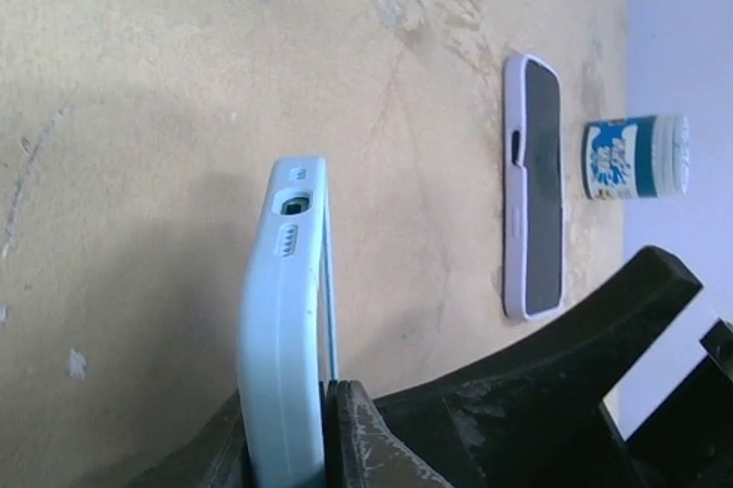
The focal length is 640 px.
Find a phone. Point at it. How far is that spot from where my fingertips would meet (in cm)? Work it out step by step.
Where the fingertips would meet: at (303, 394), depth ≈ 14.8 cm
Phone: at (530, 80), depth ≈ 35.8 cm
Ahead = object depth − fingertip depth = 35.8 − 14.8 = 21.0 cm
Right of the fingertips ≈ 11.7 cm
Down from the fingertips ≈ -14.1 cm
Total distance = √(ahead² + right² + down²) = √(21.0² + 11.7² + (-14.1)²) = 27.9 cm
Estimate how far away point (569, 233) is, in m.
0.478
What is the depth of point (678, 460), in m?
0.182
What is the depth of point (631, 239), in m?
0.672
